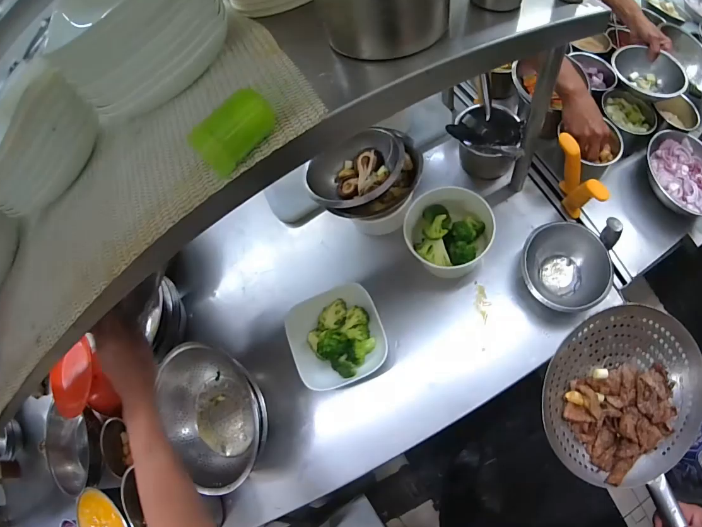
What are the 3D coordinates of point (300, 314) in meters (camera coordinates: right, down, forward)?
(-0.082, 0.080, 0.624)

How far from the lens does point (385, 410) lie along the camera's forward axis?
58.5 cm

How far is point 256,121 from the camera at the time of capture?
249 mm

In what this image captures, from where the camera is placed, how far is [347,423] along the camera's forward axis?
597mm

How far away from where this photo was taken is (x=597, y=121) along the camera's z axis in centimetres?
50.6

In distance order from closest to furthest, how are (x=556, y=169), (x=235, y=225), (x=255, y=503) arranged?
1. (x=255, y=503)
2. (x=556, y=169)
3. (x=235, y=225)

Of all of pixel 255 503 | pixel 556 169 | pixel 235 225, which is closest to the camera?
pixel 255 503

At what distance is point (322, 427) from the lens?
0.61 meters

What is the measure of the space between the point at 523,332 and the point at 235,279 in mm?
532

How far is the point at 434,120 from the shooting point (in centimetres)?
72.4

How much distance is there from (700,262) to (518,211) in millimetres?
1413

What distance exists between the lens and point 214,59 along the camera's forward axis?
31.6cm

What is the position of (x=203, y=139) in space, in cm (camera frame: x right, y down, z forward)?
(-10.1, -8.2, 23.7)

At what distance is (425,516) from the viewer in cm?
118.8

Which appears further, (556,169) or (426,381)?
(556,169)

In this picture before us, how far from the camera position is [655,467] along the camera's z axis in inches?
12.97

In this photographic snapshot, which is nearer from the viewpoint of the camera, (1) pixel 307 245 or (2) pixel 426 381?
(2) pixel 426 381

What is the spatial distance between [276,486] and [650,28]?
1117 millimetres

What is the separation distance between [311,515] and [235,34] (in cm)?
79.6

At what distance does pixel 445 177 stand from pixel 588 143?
0.26 m

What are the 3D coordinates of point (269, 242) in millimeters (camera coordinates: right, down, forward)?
(-158, -40, 737)

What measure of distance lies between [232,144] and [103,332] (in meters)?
0.32
